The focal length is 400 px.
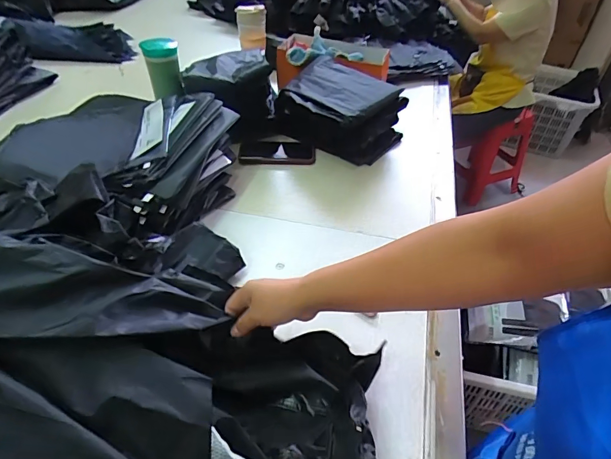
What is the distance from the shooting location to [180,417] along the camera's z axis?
41.3 cm

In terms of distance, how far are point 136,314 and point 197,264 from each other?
172 mm

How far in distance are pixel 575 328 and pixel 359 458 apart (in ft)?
0.87

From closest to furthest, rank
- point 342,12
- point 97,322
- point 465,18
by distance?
1. point 97,322
2. point 342,12
3. point 465,18

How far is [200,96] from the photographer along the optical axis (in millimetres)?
802

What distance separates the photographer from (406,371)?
53.2 centimetres

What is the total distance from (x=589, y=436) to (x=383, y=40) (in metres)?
1.77

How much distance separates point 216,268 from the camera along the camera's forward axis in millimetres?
638

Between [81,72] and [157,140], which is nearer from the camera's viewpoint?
[157,140]

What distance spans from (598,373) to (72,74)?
140.9 centimetres

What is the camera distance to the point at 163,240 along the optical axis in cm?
60.5

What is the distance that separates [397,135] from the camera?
103.1 cm

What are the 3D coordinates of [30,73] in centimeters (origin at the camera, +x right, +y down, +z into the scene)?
(-72.0, -41.0, 111.5)

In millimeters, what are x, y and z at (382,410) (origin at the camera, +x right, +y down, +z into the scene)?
(97, 225, 489)

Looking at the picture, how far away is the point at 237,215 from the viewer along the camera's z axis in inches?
30.57

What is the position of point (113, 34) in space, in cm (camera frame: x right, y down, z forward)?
(-60.3, -61.7, 132.3)

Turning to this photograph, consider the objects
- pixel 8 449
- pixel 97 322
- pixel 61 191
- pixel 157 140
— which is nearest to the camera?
pixel 8 449

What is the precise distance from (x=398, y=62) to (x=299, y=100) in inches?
26.35

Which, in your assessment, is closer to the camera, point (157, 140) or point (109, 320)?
point (109, 320)

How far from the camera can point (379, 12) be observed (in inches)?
67.19

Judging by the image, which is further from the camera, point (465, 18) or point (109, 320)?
point (465, 18)

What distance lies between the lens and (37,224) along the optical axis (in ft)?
1.76

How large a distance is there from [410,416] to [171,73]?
87.5 centimetres
